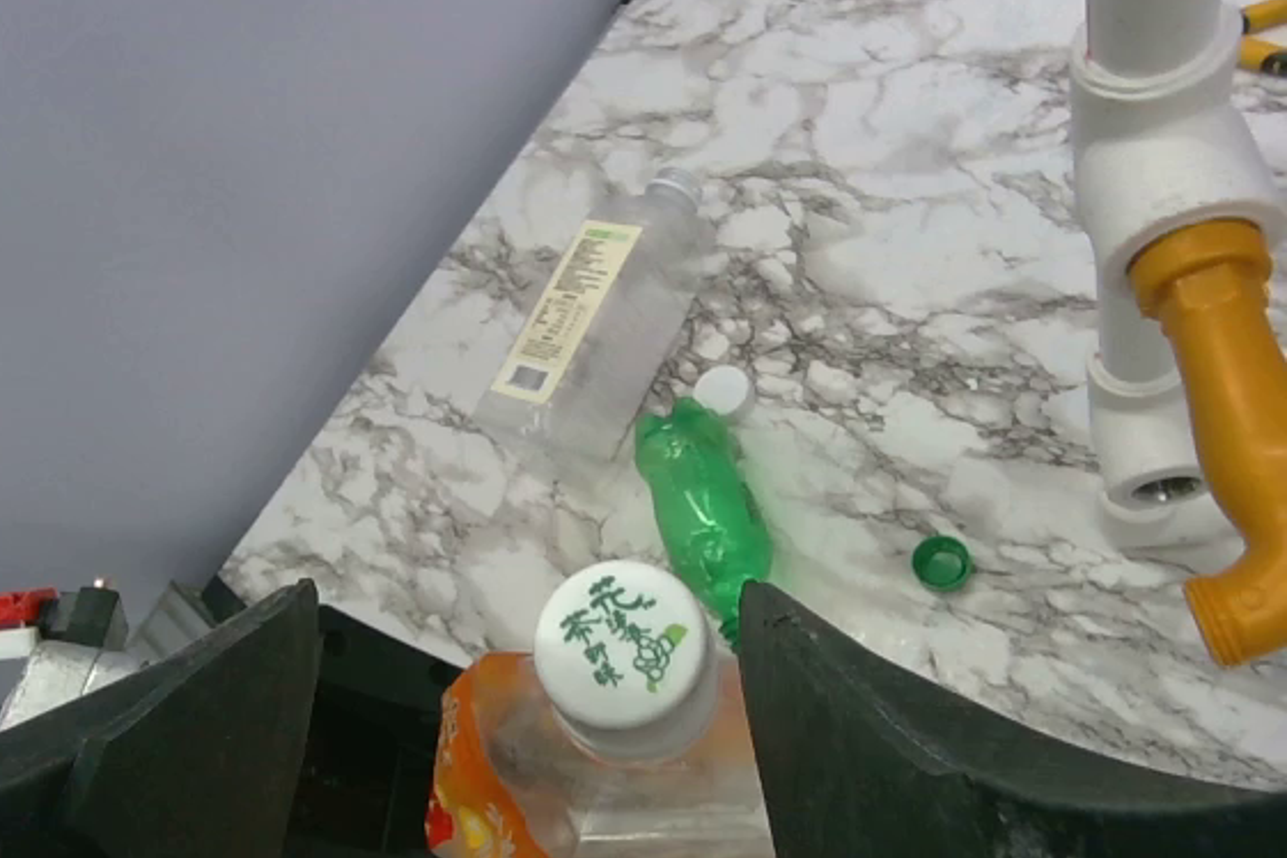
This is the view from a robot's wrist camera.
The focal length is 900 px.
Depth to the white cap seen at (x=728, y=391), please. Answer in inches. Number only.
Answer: 23.5
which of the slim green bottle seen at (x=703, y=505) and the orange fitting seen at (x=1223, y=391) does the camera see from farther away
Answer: slim green bottle
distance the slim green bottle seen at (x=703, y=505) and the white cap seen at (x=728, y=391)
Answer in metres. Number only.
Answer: 0.109
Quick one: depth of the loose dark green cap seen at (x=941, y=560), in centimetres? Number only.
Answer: 48.8
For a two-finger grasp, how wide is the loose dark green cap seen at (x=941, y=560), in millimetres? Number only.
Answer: 30
